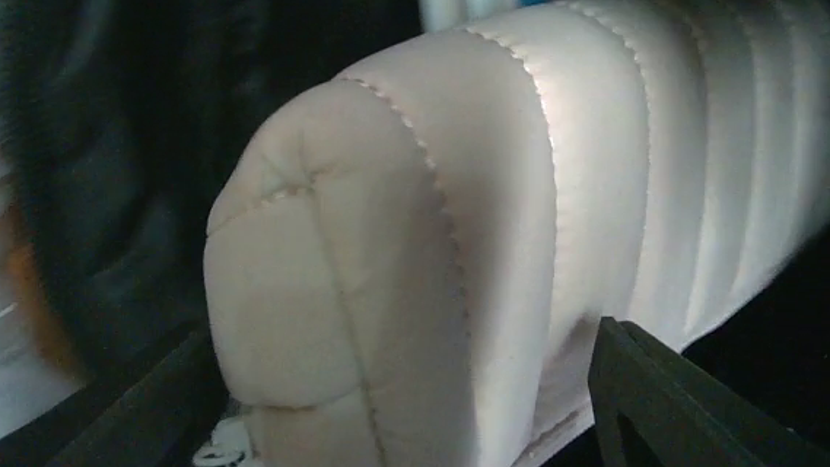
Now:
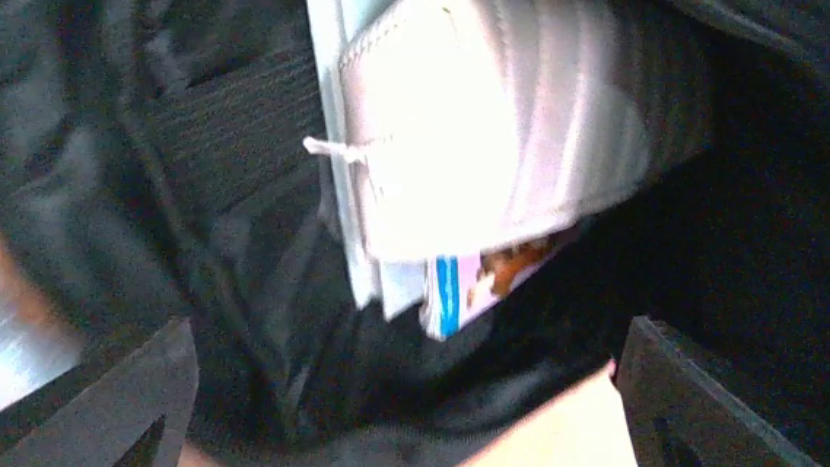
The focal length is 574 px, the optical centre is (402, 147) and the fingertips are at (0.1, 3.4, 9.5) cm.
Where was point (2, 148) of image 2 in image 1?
[66, 237]
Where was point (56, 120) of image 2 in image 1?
[129, 195]
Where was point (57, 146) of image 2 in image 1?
[131, 225]
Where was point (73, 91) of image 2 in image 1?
[149, 155]
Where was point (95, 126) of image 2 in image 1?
[174, 200]
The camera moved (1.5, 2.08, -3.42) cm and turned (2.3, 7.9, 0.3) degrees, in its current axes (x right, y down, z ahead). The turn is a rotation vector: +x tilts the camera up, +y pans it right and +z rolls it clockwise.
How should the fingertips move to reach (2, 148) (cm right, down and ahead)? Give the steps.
Match in image 1: (66, 237)
Lens distortion: small
Corrected for the turn = (66, 237) rotated by (-2.3, -7.9, -0.3) degrees = (-53, 273)
Disparity in y = 273 − 148 = 125 px
Pixels from centre = 273 − 147 = 126 px
Depth = (focal length × move down − pixels from centre × move ahead) ÷ disparity = (574 × 2.08 − 126 × (-3.42)) ÷ 125 = (1193.92 − (-430.92)) ÷ 125 = 1624.84 ÷ 125 = 13.0 cm
Right of the camera = (x − centre x) × depth ÷ focal length = (2 − 402) × 13.0 ÷ 574 = -9.1 cm
Down from the camera = (y − centre y) × depth ÷ focal length = (148 − 147) × 13.0 ÷ 574 = 0.0 cm
Offset = (right, down, depth) − fingertips = (-9.1, 0.0, 13.0) − (0.1, 3.4, 9.5) = (-9.2, -3.4, 3.5) cm
Between the fingers? no
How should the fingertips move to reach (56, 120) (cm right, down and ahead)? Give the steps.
Match in image 1: (129, 195)
Lens distortion: small
Corrected for the turn = (129, 195) rotated by (-2.3, -7.9, -0.3) degrees = (23, 225)
Disparity in y = 225 − 120 = 105 px
Pixels from centre = 225 − 147 = 78 px
Depth = (focal length × move down − pixels from centre × move ahead) ÷ disparity = (574 × 2.08 − 78 × (-3.42)) ÷ 105 = (1193.92 − (-266.76)) ÷ 105 = 1460.68 ÷ 105 = 13.9 cm
Right of the camera = (x − centre x) × depth ÷ focal length = (56 − 402) × 13.9 ÷ 574 = -8.4 cm
Down from the camera = (y − centre y) × depth ÷ focal length = (120 − 147) × 13.9 ÷ 574 = -0.7 cm
Offset = (right, down, depth) − fingertips = (-8.4, -0.7, 13.9) − (0.1, 3.4, 9.5) = (-8.5, -4.1, 4.4) cm
Between the fingers? no
